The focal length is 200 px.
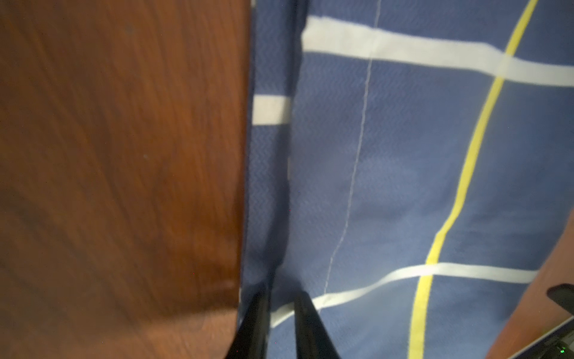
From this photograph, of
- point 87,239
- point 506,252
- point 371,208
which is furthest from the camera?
point 506,252

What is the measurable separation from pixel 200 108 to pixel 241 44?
0.86 inches

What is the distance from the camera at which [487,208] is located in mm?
113

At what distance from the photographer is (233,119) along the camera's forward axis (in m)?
0.068

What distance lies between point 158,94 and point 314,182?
5.8cm

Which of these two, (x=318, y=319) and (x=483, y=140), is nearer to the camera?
(x=318, y=319)

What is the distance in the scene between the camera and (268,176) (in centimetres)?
7.5

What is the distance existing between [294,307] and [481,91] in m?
0.121

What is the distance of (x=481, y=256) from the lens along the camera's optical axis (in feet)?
0.423

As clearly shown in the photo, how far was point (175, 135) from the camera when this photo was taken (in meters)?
0.064

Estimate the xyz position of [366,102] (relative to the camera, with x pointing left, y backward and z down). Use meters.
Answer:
(-0.029, -0.071, -0.026)

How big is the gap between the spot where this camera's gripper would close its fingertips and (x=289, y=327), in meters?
0.025

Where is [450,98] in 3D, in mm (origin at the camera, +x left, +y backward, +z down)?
(-66, -80, -30)

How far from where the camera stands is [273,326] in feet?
0.334

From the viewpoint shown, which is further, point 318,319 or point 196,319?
point 196,319

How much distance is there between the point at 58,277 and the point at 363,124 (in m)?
0.117

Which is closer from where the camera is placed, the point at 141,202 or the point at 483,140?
the point at 141,202

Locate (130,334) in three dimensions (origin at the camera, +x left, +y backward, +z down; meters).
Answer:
(0.065, -0.084, 0.061)

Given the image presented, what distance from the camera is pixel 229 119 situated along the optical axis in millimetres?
67

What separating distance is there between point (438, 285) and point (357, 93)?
0.444 feet

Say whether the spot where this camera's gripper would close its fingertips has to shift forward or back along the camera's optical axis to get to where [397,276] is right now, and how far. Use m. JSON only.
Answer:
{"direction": "forward", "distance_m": 0.021}

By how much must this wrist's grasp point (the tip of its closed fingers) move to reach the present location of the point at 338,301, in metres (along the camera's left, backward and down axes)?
(-0.030, -0.015, 0.012)

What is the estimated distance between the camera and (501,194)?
111 millimetres

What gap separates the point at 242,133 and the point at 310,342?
2.63 inches

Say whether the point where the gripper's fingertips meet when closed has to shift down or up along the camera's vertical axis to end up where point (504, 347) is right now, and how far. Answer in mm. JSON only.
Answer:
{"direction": "down", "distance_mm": 161}

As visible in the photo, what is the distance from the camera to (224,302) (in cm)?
9.4

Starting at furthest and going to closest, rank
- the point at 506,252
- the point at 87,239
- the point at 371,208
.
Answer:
the point at 506,252 → the point at 371,208 → the point at 87,239
